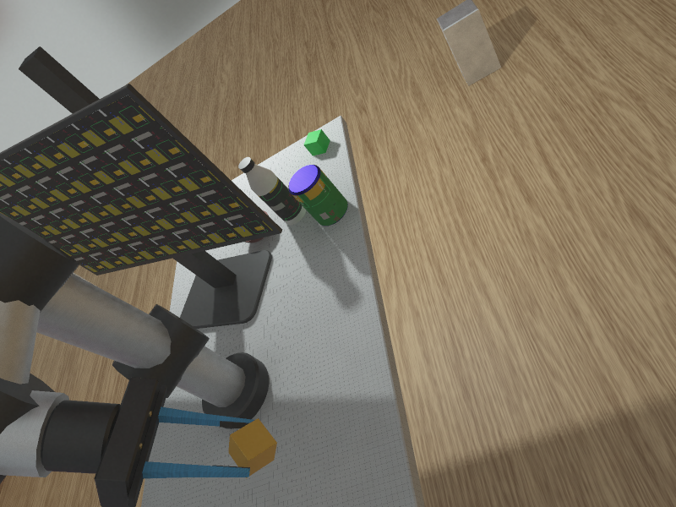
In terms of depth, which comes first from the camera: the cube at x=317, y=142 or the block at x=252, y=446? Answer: block
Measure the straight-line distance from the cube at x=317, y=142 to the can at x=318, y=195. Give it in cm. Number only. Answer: 24
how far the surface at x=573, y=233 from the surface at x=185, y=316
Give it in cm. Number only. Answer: 131
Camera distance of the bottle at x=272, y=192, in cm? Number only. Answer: 102
